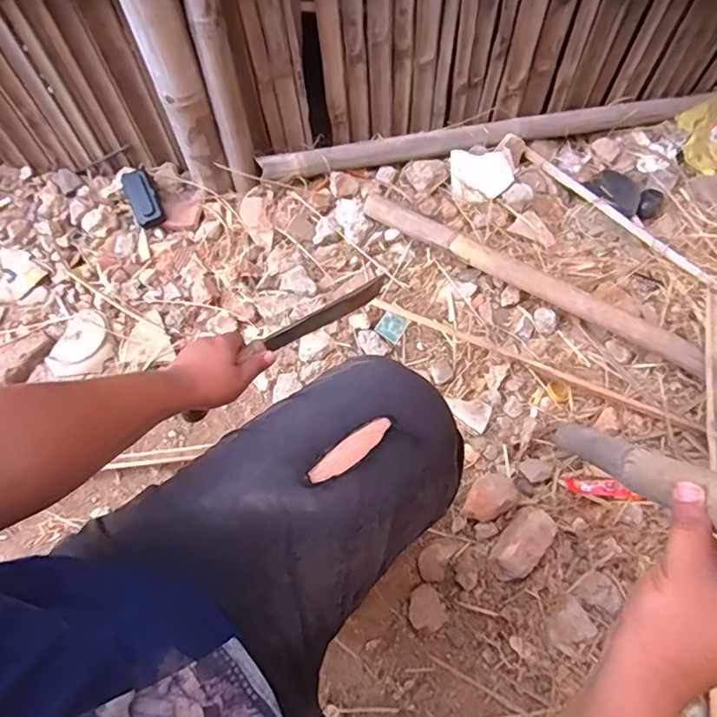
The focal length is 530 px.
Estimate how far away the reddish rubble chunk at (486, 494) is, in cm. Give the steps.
Edges: (465, 499), (519, 499)
Real size ≈ 8.0 cm
Size in the image = 519 − 465 = 54 px
Distance from the camera = focal length × real size ÷ size in the image = 530 × 8.0 ÷ 54 = 78.5 cm
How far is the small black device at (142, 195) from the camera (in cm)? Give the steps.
Edges: (131, 171), (155, 227)
Real size ≈ 11.0 cm
Size in the image = √((155 − 131)² + (227 − 171)²) = 61 px
Distance from the camera = focal length × real size ÷ size in the image = 530 × 11.0 ÷ 61 = 95.6 cm
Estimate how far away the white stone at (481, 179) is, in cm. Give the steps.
Edges: (450, 176), (514, 176)
Real size ≈ 11.8 cm
Size in the image = 514 − 450 = 64 px
Distance from the camera = focal length × real size ÷ size in the image = 530 × 11.8 ÷ 64 = 97.7 cm
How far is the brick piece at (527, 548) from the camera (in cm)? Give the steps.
Edges: (545, 511), (499, 578)
Real size ≈ 11.4 cm
Size in the image = √((545 − 499)² + (578 − 511)²) = 81 px
Distance from the camera = focal length × real size ÷ size in the image = 530 × 11.4 ÷ 81 = 74.6 cm
